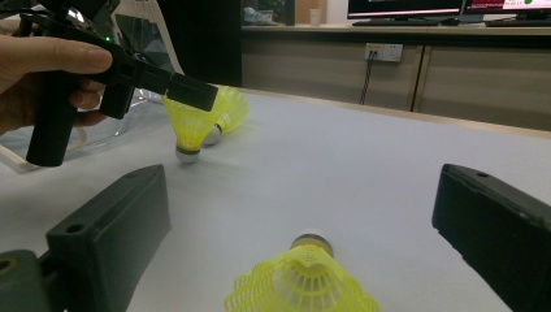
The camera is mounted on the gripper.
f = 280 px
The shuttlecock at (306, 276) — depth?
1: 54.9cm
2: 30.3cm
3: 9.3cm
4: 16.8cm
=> 4
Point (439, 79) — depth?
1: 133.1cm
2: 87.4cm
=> 1
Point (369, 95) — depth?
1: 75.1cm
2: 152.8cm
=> 2
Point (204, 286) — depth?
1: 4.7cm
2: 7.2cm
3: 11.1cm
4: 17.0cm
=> 4
